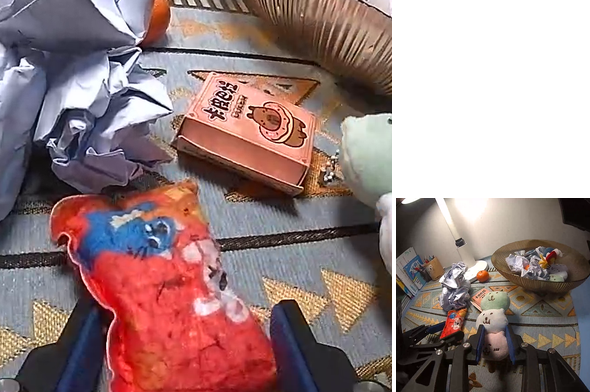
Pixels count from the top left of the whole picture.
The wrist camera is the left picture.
Looking at the picture, what's the actual width of the pink box at (251, 135), in centimetres?
~5.4 centimetres

Looking at this photo, what's the depth of the pink box at (251, 135), in centimetres?
~16.9 centimetres

